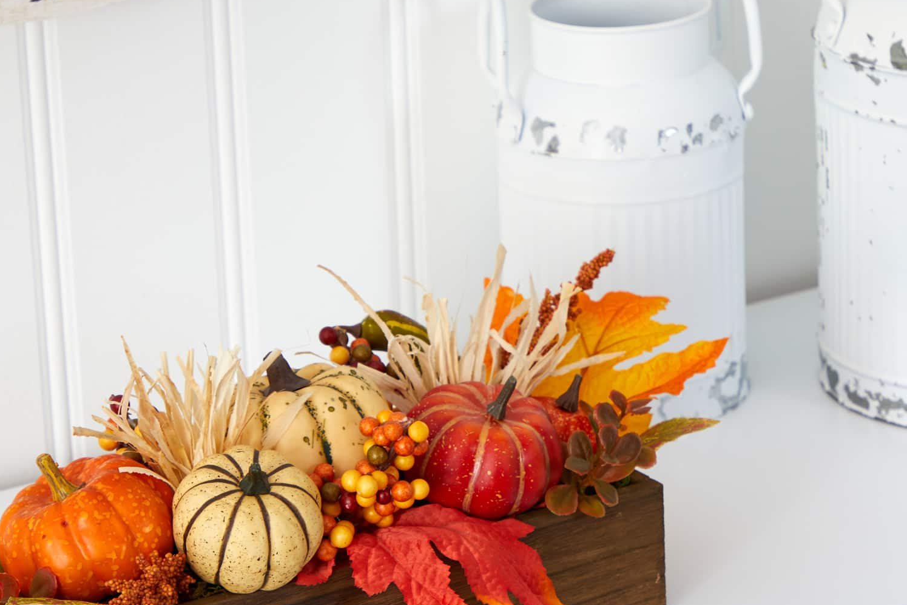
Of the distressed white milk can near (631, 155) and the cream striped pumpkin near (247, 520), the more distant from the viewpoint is the distressed white milk can.
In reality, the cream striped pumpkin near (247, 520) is 5.6 cm wide.
